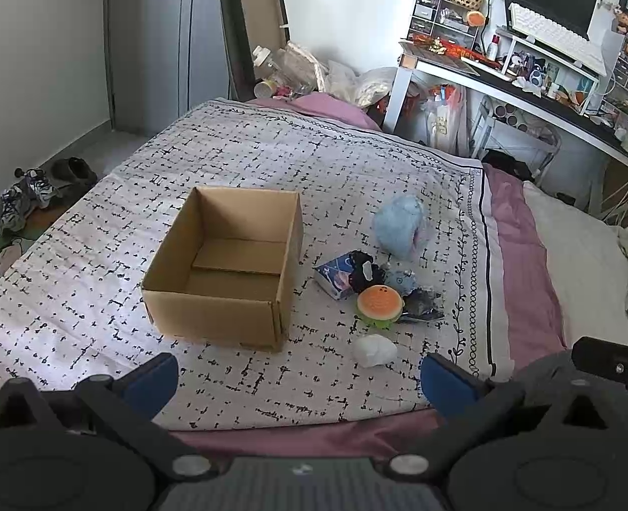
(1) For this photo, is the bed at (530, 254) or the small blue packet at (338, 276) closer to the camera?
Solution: Pretty sure it's the small blue packet.
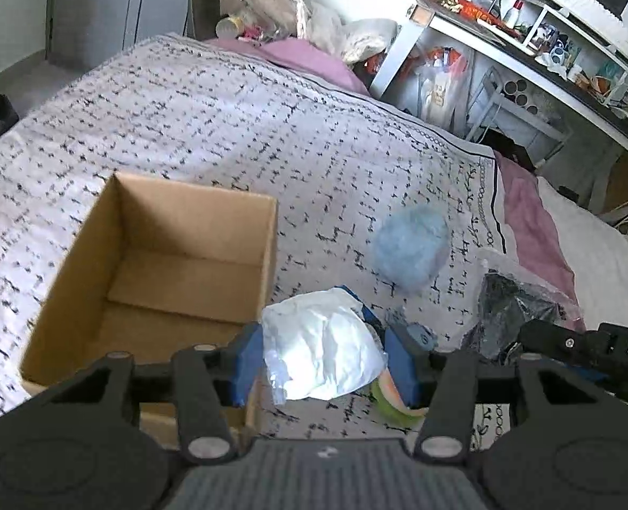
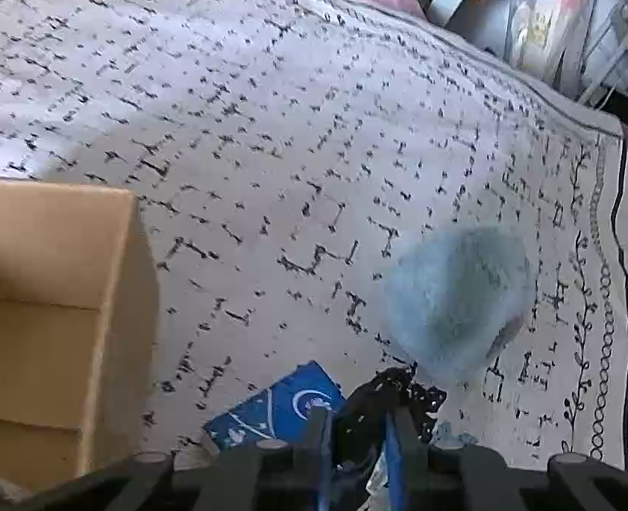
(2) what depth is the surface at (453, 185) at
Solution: That's 44 centimeters.
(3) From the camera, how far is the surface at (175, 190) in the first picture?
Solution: 64 centimeters or so.
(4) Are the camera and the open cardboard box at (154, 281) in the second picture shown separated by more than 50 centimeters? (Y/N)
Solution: N.
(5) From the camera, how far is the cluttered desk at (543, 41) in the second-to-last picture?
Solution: Depth: 82 centimeters.
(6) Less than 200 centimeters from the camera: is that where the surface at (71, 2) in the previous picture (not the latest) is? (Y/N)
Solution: Y.
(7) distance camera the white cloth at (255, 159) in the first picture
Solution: Depth: 76 centimeters.
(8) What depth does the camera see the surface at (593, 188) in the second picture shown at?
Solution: It's 119 centimeters away.
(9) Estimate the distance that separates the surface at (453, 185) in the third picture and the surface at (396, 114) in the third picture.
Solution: Best guess: 10 centimeters.
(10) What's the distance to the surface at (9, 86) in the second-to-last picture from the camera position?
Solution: 113 centimeters or so.
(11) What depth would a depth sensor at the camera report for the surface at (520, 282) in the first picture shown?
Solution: Around 58 centimeters.
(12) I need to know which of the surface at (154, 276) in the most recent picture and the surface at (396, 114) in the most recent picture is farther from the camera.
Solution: The surface at (396, 114) in the most recent picture.
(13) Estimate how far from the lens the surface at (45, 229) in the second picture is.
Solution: Close to 36 centimeters.
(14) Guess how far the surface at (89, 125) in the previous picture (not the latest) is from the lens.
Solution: Close to 48 centimeters.
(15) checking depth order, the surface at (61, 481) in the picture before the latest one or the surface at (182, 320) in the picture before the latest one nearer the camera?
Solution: The surface at (61, 481) in the picture before the latest one is closest.
